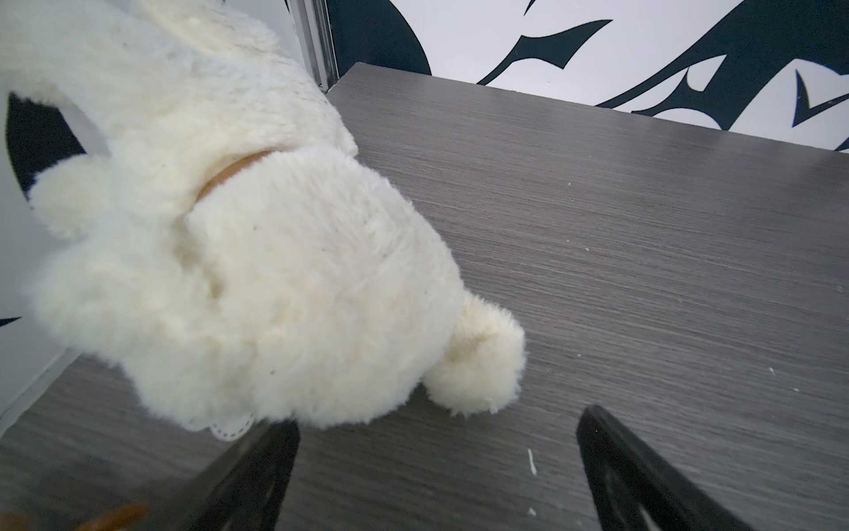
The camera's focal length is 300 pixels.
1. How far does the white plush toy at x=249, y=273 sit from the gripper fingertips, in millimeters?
70 mm
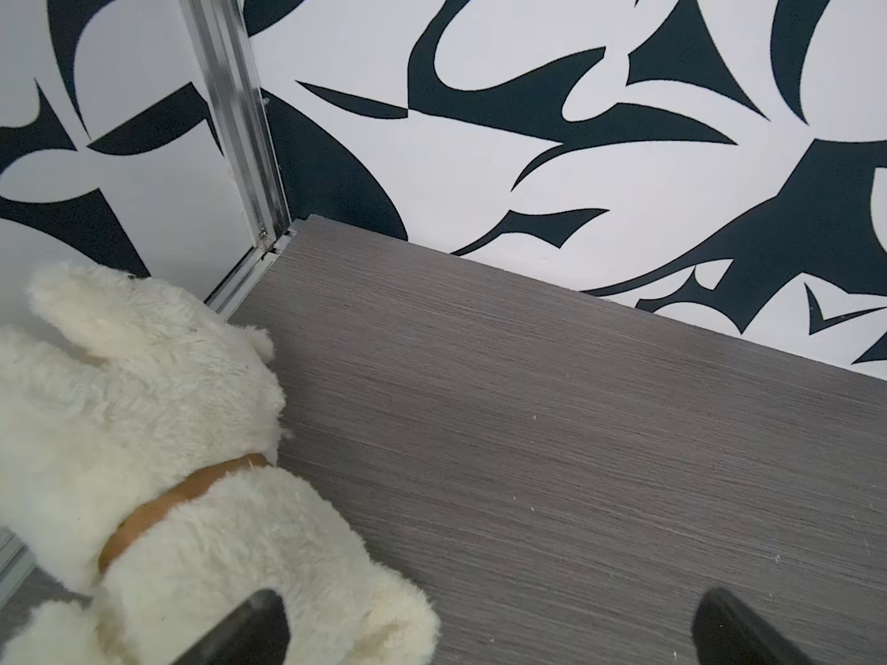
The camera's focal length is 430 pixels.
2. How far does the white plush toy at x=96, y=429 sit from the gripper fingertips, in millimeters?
198 mm
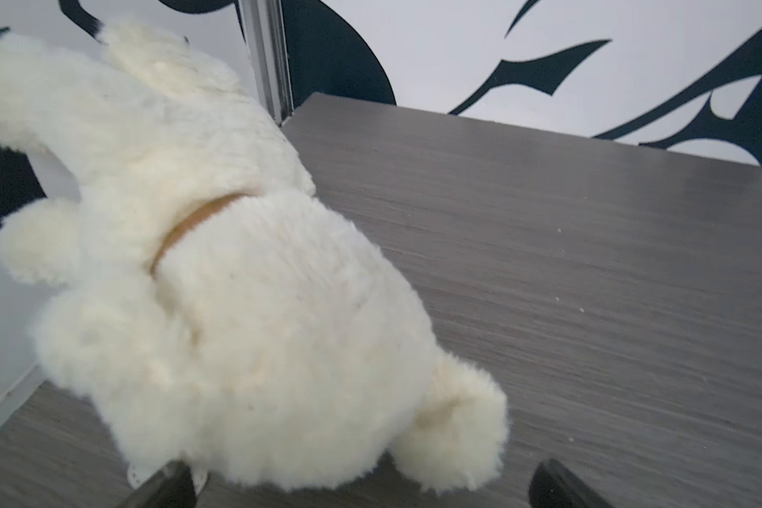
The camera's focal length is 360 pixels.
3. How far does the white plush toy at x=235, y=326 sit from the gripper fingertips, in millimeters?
51 mm
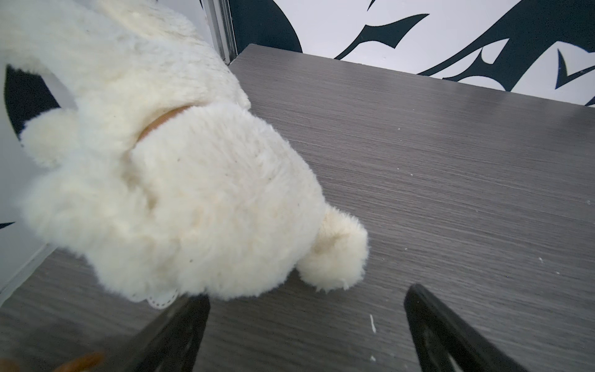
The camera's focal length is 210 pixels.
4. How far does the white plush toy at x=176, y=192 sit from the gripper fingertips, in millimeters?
69 mm
